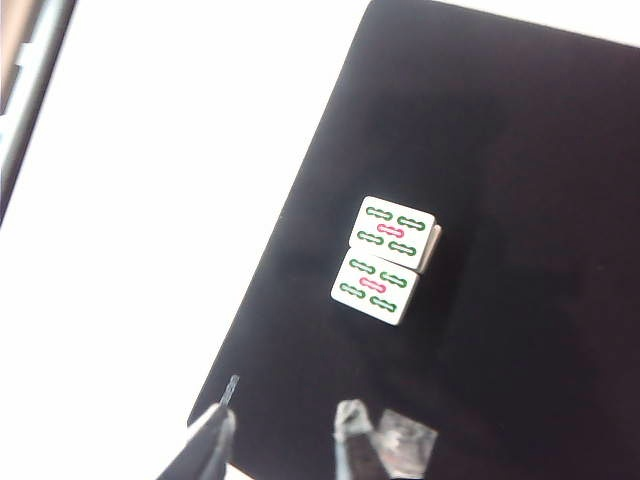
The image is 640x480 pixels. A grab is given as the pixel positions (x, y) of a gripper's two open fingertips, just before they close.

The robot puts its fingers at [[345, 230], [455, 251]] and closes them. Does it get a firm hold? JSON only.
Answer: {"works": true}

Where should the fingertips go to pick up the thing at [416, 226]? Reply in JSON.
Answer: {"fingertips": [[343, 246], [442, 280]]}

